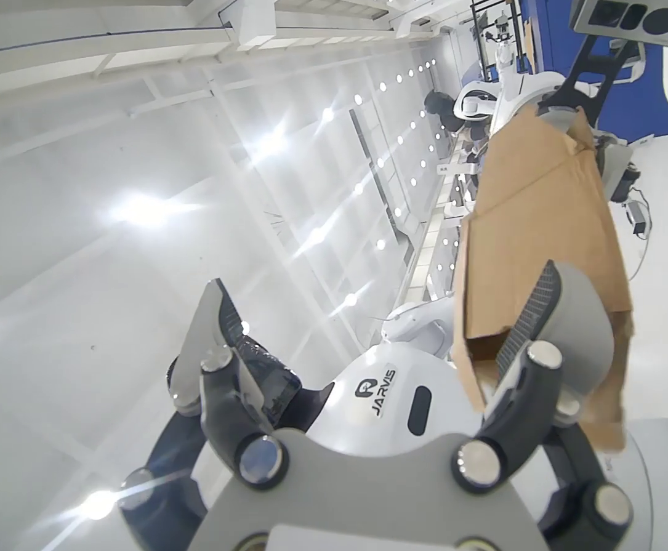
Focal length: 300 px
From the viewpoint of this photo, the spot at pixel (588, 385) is 0.2ft away.
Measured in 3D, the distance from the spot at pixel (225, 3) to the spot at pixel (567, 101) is 17.2ft.
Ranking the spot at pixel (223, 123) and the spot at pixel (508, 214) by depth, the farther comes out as the spot at pixel (223, 123).
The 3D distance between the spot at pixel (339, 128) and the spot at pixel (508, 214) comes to 20.3ft.
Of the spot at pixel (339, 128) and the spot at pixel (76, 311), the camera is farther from the spot at pixel (339, 128).
